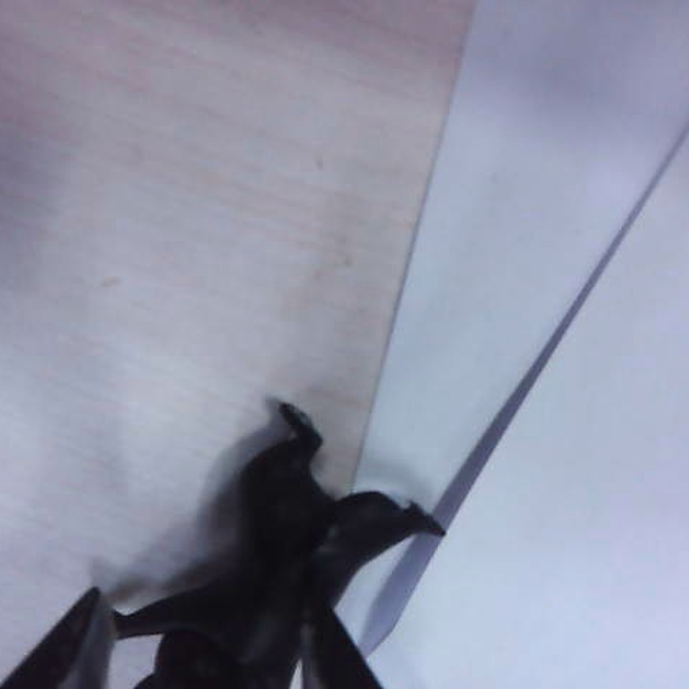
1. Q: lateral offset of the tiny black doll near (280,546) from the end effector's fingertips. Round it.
right: 1 centimetre
